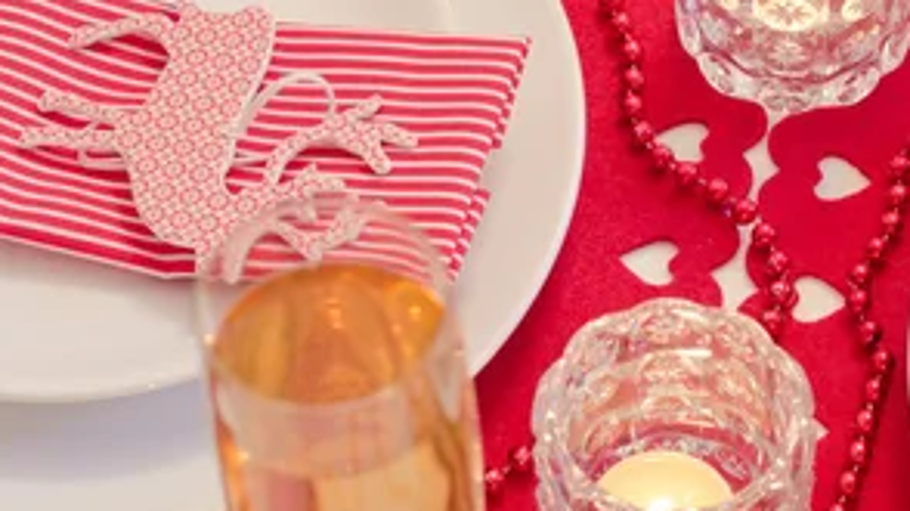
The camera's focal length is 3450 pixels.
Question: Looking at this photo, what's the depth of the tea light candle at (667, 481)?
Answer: 95.3 cm

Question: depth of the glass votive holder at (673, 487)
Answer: 95.2 cm

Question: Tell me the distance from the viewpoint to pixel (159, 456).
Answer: 94.3 cm

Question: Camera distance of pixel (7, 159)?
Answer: 96.6 cm

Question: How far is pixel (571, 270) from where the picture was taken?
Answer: 101.2 cm

